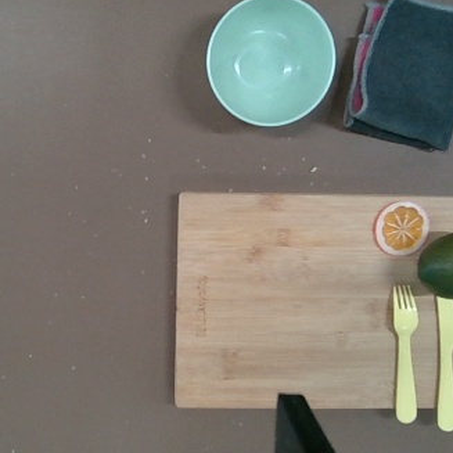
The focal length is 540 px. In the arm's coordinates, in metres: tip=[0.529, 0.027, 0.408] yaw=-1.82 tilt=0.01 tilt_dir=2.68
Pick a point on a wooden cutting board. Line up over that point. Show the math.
Wooden cutting board: pixel (286, 279)
Going straight down, the gripper lands at: (145, 218)
Error right in the image ~ 0.147 m
Error up in the image ~ -0.065 m
Image right, in the arm's axes = (cos(yaw), sin(yaw)) = (cos(-1.82), sin(-1.82)) = (-0.247, -0.969)
Image up, in the arm's axes = (-sin(yaw), cos(yaw)) = (0.969, -0.247)
Move = error right * image right + error up * image up = 0.147 * (-0.247, -0.969) + (-0.065) * (0.969, -0.247) = (-0.099, -0.126) m
Target = tip + move = (0.529, 0.027) + (-0.099, -0.126) = (0.430, -0.099) m
Length of the move = sqrt((-0.099)**2 + (-0.126)**2) = 0.160 m
Lined up already (within 0.02 m)? 0.160 >= 0.02, so no
